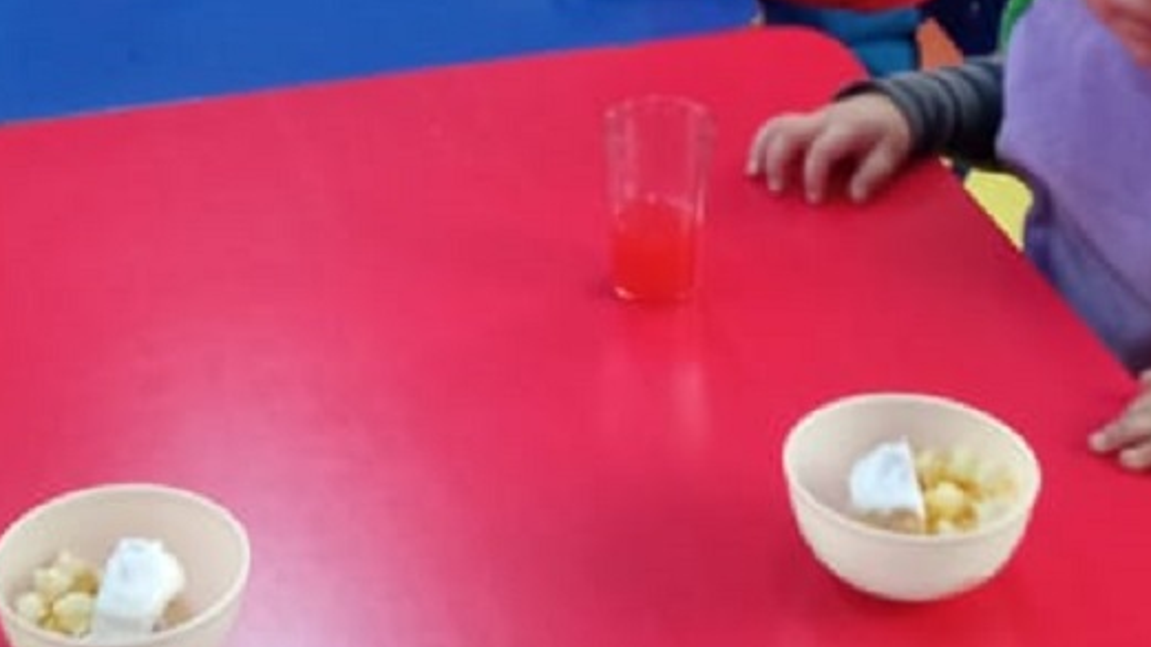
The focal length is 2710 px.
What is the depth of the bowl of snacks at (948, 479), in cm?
133.1
